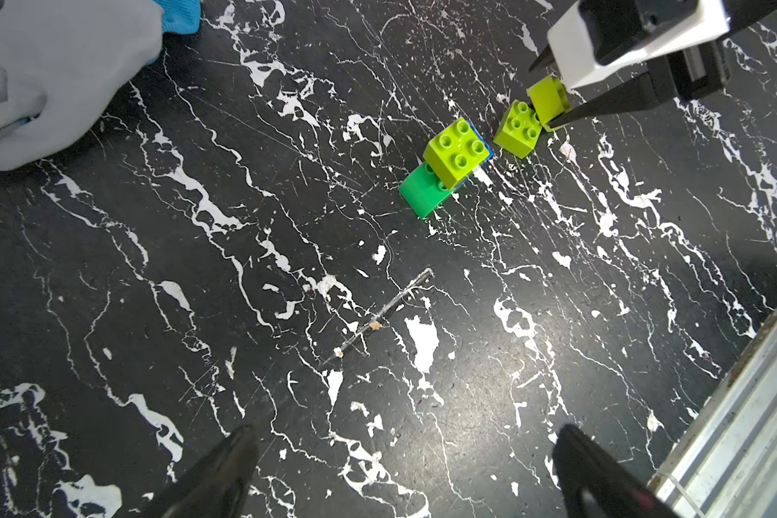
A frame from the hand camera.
Input: If a cursor that belongs on the grey glove at x=59, y=50 sat on the lime-green lego brick at x=517, y=134 instead, which way would it be off, left or right?
[a] left [b] right
Output: b
Input: Which half of the photo should I crop off to remove the lime-green lego brick at x=517, y=134, left or right?
[a] left [b] right
Output: b
